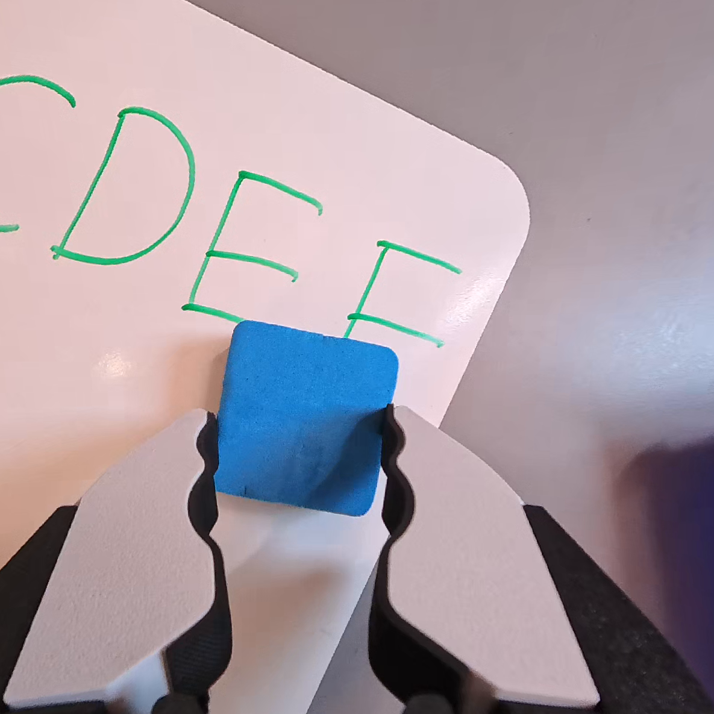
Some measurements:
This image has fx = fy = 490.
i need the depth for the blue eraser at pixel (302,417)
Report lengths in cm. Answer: 13.6
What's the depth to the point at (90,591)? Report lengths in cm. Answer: 6.5
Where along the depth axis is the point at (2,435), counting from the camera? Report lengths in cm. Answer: 14.2
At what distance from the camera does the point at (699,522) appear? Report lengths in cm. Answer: 17.5
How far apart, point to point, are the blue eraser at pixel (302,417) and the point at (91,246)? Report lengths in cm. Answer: 9.1
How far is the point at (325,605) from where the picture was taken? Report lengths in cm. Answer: 14.9
